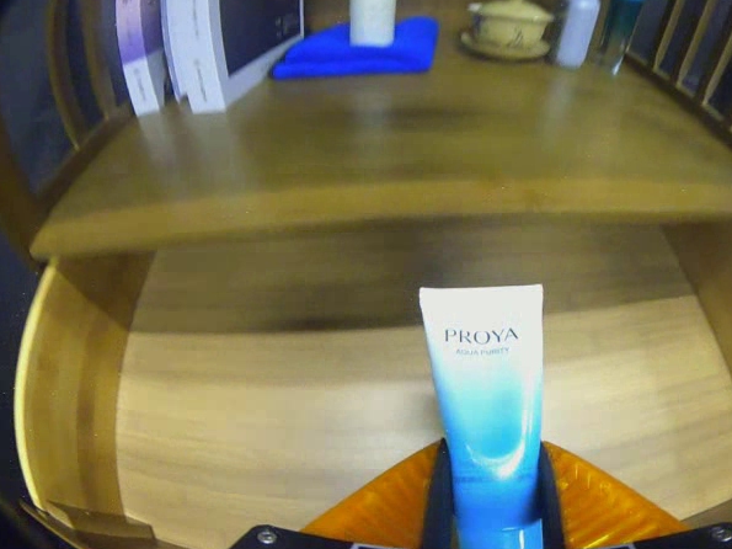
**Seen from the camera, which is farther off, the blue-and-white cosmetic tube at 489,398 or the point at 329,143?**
the point at 329,143

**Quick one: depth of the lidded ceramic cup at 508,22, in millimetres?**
265mm

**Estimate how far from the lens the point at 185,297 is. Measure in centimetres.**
31.2cm

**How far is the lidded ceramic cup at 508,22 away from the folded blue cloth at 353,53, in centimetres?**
13.5cm

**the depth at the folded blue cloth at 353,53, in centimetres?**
29.1cm

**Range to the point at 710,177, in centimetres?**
18.7cm

